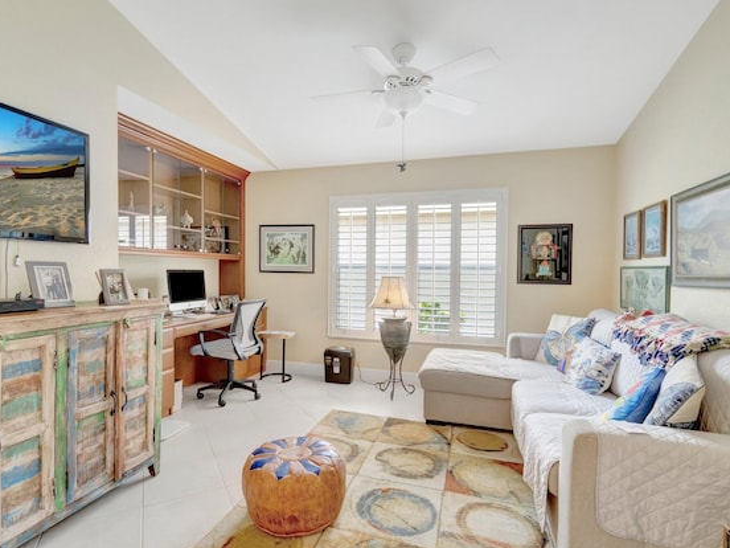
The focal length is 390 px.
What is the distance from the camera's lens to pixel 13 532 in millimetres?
1632

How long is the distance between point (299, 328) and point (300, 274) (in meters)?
0.67

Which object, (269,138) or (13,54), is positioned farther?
(269,138)

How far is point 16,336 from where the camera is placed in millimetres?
1636

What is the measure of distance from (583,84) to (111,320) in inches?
143

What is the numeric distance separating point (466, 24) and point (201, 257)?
10.9 ft

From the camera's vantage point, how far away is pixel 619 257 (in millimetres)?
3740

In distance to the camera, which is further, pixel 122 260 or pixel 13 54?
pixel 122 260

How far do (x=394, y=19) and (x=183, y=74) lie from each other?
5.89 feet

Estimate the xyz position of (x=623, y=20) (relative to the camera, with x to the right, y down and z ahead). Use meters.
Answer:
(1.57, -1.54, 2.43)

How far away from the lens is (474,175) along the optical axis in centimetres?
425

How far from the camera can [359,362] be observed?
4604 millimetres

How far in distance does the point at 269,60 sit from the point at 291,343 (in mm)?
3151

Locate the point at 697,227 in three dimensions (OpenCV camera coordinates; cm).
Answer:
(198, -28, 241)

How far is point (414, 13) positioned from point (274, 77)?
1.25 meters

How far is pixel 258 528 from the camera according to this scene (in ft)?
6.30

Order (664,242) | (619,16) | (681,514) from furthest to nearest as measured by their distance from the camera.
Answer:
(664,242) > (619,16) > (681,514)

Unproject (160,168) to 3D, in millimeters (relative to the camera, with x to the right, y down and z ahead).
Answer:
(-1925, -987, 3580)

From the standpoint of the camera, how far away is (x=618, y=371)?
2686mm

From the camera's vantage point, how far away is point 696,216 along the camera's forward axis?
95.4 inches

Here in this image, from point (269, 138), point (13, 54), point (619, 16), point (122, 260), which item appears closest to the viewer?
point (13, 54)

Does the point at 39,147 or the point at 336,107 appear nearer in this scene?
the point at 39,147

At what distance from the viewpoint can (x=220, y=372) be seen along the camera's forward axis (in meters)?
4.33
